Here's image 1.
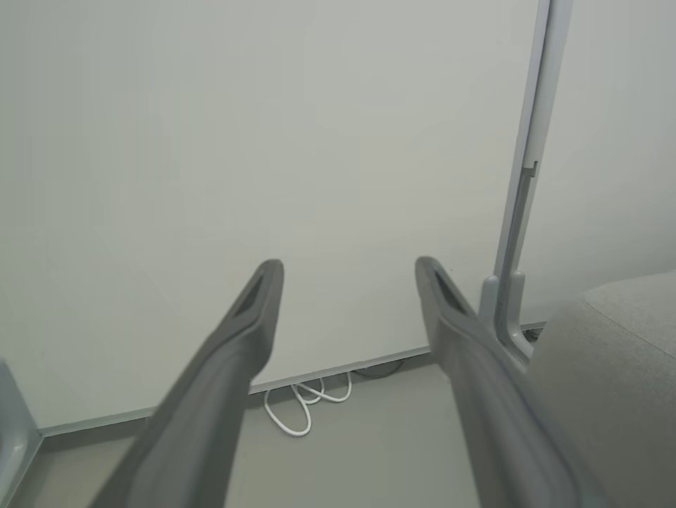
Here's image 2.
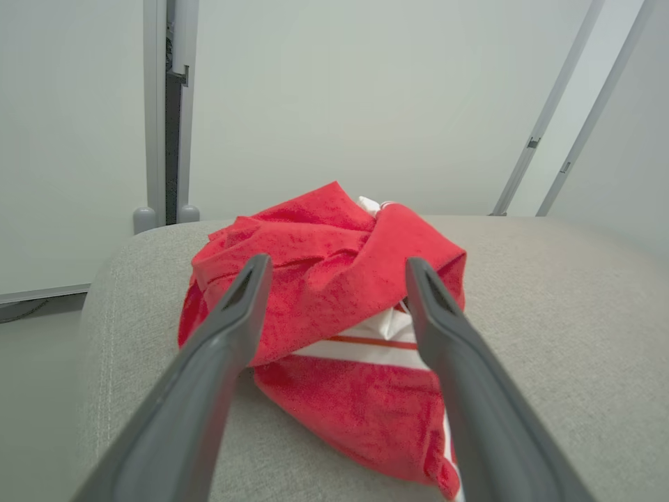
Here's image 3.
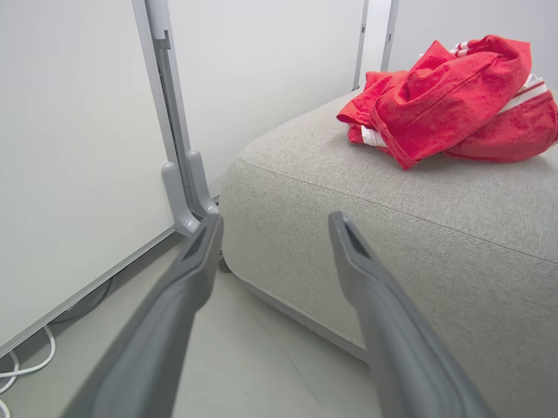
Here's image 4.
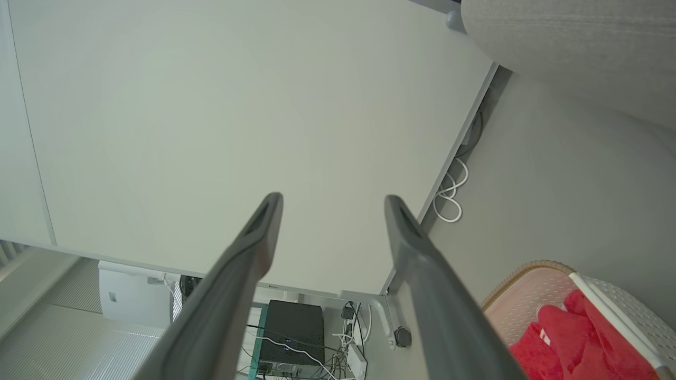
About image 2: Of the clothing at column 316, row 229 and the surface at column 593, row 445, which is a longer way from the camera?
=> surface at column 593, row 445
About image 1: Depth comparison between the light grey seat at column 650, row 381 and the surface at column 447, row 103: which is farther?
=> surface at column 447, row 103
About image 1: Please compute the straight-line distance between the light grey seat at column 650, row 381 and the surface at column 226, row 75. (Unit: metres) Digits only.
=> 0.689
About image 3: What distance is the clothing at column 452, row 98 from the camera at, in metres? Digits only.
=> 0.282
